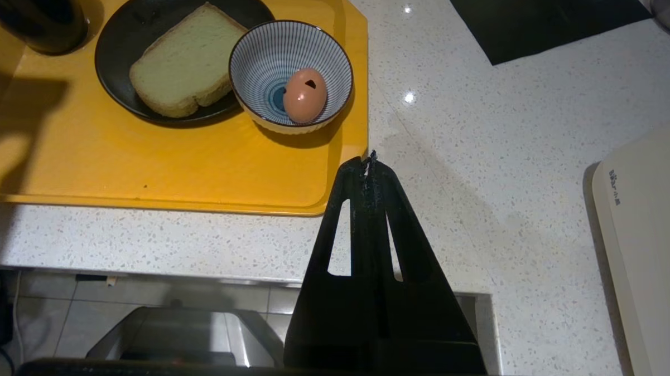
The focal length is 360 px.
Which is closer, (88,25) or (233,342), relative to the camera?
(88,25)

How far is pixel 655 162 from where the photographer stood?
11.78 inches

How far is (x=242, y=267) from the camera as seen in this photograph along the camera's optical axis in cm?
33.9

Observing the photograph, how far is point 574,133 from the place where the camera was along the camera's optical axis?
417mm

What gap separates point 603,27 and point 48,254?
697mm

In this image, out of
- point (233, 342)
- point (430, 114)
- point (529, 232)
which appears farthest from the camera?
point (233, 342)

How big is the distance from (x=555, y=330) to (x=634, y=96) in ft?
1.023

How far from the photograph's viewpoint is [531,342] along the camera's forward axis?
0.329 m

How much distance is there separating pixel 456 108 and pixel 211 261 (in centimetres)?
31.4

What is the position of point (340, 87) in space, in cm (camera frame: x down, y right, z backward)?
(-9.9, 0.5, -35.5)

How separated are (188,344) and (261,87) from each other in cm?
74.9

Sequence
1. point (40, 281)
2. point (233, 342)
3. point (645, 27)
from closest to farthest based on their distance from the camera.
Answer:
1. point (645, 27)
2. point (233, 342)
3. point (40, 281)

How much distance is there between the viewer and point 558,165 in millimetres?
400

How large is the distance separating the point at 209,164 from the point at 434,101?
261 mm

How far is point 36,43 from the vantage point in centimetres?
38.7

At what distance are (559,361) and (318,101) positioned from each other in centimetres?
32.2

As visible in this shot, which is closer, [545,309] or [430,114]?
[545,309]

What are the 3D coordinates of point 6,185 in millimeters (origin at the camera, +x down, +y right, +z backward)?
(-2, -324, -349)

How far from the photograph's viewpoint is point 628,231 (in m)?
0.317

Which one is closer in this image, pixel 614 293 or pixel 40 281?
pixel 614 293

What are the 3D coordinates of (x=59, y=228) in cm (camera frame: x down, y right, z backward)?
(3.8, -26.4, -33.9)

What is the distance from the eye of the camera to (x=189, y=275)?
334 mm

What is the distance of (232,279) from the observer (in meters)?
0.336
